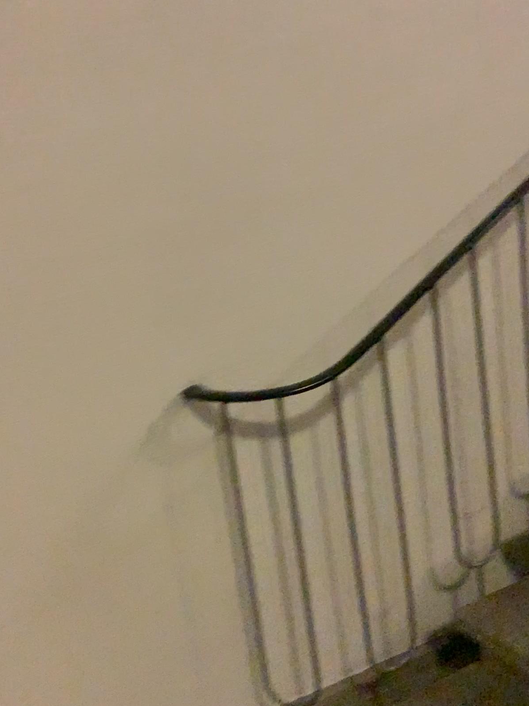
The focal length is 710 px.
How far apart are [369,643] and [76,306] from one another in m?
1.23

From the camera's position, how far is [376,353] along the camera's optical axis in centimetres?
197

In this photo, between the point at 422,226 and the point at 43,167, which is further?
the point at 422,226

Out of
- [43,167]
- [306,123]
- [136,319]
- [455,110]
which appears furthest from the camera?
[455,110]

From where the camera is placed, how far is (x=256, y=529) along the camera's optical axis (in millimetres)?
1892

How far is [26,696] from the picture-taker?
170cm

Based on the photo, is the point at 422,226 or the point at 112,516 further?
the point at 422,226

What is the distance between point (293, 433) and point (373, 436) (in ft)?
0.83

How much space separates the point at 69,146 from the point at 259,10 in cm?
57

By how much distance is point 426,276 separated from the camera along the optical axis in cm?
200

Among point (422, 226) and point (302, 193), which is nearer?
point (302, 193)

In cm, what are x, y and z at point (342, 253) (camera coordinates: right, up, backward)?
(21, 27, -190)

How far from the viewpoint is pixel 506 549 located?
2.26m

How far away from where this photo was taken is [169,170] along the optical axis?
1.69m

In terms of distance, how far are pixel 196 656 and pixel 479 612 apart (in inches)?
29.7

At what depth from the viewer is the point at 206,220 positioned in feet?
5.70

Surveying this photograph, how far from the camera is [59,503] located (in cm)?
168

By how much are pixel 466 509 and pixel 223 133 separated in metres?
1.33

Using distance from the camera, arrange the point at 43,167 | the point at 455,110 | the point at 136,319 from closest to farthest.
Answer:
the point at 43,167 → the point at 136,319 → the point at 455,110

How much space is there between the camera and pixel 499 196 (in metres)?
2.08

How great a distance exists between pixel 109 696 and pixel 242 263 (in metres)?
1.15

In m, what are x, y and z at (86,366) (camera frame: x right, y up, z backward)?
(-0.42, -0.03, -1.66)

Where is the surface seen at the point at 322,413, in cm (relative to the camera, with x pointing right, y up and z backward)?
(16, -16, -193)
